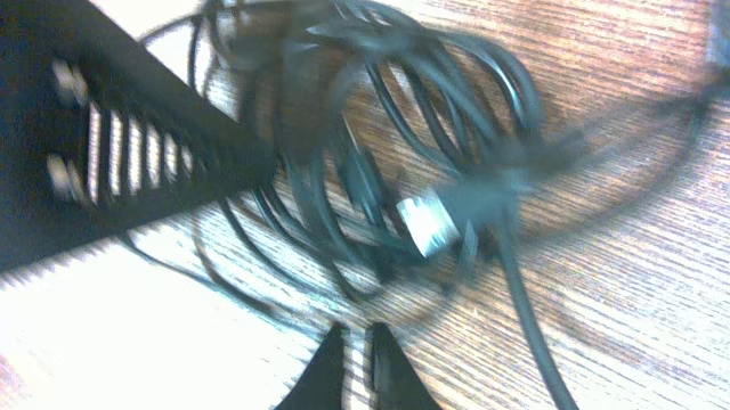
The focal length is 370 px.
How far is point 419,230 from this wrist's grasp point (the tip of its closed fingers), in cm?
4.2

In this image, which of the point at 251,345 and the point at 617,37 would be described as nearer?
the point at 617,37

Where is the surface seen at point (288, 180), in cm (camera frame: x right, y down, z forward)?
(-2.8, -0.9, 13.9)

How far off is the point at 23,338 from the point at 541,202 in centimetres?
27.5

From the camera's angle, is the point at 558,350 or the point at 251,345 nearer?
the point at 558,350

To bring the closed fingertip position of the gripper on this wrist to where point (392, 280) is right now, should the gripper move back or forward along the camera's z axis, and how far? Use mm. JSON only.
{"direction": "forward", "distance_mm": 31}

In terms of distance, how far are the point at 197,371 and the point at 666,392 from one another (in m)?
0.167

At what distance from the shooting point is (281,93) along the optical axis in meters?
0.139

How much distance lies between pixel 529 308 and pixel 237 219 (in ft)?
0.361

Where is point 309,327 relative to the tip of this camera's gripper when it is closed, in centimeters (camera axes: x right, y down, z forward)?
(-1.9, 1.2, 4.4)

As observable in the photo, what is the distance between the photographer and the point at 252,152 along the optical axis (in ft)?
0.392

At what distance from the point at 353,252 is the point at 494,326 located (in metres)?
0.052

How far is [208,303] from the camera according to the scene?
157 mm

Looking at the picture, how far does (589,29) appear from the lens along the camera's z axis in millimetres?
102

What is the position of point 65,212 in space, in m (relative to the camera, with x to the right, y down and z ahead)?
(-0.062, 0.002, 0.076)

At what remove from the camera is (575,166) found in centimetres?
10.4

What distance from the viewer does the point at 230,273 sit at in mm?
151

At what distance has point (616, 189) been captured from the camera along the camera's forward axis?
0.331ft

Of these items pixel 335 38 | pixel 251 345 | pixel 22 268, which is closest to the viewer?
pixel 22 268

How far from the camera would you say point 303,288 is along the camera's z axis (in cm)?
13.9

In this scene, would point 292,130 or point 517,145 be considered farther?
point 292,130

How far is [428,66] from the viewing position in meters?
0.116

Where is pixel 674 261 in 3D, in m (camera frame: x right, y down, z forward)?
(0.083, 0.015, 0.097)

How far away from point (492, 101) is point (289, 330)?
0.109 metres

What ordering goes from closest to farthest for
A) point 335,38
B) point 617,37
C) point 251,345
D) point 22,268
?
point 22,268 < point 617,37 < point 335,38 < point 251,345

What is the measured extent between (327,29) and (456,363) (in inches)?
4.79

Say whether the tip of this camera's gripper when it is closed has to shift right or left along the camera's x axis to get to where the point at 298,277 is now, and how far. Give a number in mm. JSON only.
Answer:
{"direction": "left", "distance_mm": 24}
